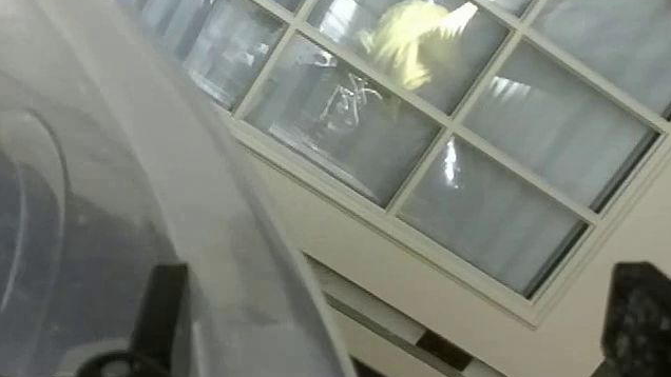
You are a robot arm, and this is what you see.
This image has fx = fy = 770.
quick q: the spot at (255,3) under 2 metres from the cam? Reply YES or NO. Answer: YES
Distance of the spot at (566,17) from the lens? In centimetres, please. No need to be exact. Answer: The spot at (566,17) sits about 128 centimetres away.
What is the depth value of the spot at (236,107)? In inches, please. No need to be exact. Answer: About 50 inches.
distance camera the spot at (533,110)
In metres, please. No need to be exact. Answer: Depth: 1.32 metres.
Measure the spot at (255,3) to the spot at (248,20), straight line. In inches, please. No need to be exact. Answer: Straight line: 1 inch.
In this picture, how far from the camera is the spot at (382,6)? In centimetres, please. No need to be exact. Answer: Roughly 125 centimetres.
